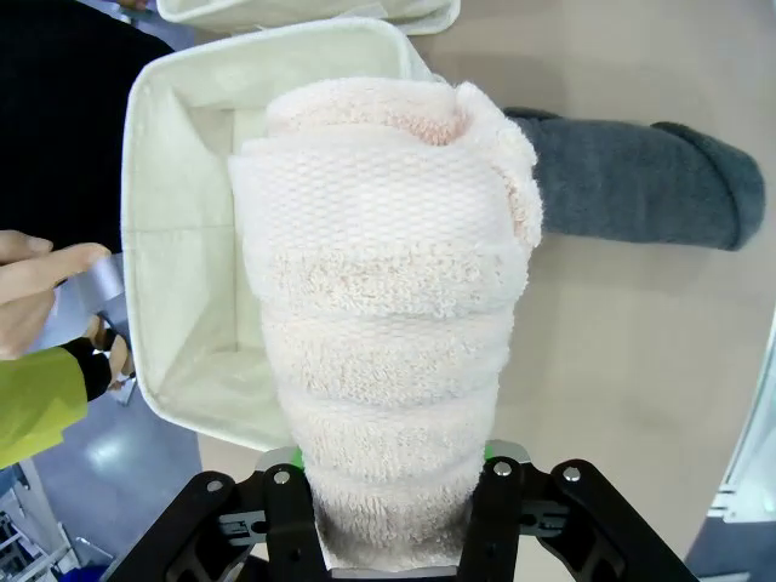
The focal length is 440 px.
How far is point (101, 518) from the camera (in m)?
2.215
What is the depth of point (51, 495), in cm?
243.8
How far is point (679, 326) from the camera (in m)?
0.316
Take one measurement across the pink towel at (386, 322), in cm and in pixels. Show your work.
Physical span ≈ 5.3 cm
Edge pixels: (265, 338), (514, 307)
Apparent span = √((514 − 265)² + (338 − 307)²) = 251 px
